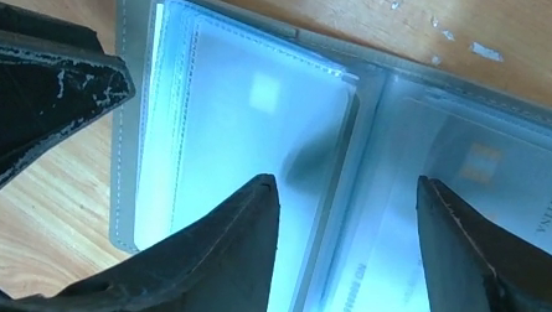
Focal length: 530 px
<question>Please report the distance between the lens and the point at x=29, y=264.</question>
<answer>9.9 inches</answer>
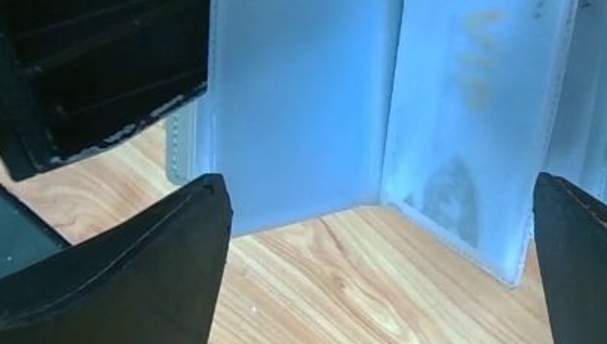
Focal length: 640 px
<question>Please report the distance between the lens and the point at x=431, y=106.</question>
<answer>6.6 inches</answer>
